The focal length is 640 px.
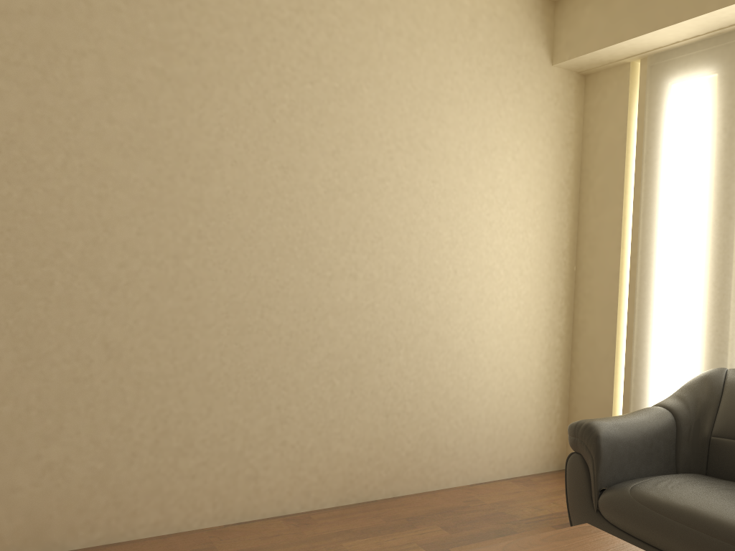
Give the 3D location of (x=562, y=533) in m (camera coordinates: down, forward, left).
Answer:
(0.80, 1.98, -0.61)

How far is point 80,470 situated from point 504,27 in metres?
3.30

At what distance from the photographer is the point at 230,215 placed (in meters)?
3.04

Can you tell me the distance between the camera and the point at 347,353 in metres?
3.38

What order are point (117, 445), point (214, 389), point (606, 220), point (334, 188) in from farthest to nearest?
point (606, 220), point (334, 188), point (214, 389), point (117, 445)

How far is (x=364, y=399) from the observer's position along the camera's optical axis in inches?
135

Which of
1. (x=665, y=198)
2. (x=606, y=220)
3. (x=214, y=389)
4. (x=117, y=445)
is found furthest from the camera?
(x=606, y=220)

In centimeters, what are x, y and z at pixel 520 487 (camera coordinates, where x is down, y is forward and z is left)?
(127, 381, -92)

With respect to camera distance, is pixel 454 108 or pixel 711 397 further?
pixel 454 108

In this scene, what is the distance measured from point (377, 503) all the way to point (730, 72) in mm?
2939

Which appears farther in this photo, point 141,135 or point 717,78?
point 717,78

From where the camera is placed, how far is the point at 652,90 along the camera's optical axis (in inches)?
146

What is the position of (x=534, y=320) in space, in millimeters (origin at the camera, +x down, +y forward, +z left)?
(284, 4026, -1056)

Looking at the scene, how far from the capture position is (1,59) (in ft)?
8.38

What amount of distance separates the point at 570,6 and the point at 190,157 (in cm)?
253

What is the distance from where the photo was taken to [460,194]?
3.71m

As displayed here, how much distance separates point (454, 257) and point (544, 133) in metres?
1.05

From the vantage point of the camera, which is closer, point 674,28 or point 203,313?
point 203,313

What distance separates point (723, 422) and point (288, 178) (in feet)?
7.61

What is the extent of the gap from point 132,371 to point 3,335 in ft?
1.74

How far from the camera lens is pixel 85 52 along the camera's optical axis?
270 centimetres

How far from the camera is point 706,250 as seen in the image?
3387mm

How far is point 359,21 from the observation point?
334 centimetres
